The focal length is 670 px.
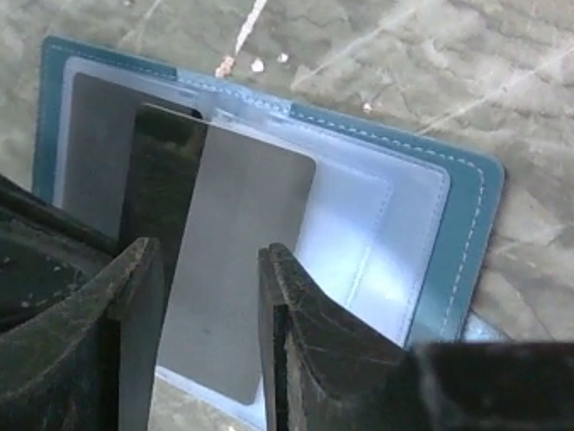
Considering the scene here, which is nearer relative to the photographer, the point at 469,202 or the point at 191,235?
the point at 469,202

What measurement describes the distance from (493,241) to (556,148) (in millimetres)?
27

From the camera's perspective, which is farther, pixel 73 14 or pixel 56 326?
pixel 73 14

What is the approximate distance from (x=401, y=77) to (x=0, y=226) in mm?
111

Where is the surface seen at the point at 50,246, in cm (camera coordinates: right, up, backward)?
(-6.6, -0.9, -18.3)

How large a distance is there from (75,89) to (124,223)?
0.166 feet

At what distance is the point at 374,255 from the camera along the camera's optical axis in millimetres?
186

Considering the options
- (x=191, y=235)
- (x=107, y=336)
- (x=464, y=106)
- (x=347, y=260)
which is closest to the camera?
(x=107, y=336)

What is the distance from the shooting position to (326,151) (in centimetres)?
18.6

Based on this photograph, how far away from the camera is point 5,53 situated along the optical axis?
245 mm

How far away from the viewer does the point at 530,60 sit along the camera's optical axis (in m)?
0.157

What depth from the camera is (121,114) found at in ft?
0.716

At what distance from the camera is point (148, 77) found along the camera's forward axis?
0.210m

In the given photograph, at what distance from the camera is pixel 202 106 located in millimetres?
202

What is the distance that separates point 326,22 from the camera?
7.04 inches

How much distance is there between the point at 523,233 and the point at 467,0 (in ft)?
0.189

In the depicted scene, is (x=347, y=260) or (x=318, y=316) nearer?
(x=318, y=316)

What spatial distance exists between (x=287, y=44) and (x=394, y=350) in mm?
119

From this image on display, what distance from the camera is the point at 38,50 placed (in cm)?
23.6

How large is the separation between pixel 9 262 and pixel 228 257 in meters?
0.066

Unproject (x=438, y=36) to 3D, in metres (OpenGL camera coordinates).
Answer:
(0.037, 0.044, -0.165)

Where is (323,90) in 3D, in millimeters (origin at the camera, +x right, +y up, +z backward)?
(10, 35, -184)

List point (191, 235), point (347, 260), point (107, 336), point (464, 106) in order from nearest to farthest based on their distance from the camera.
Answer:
point (107, 336) < point (464, 106) < point (347, 260) < point (191, 235)
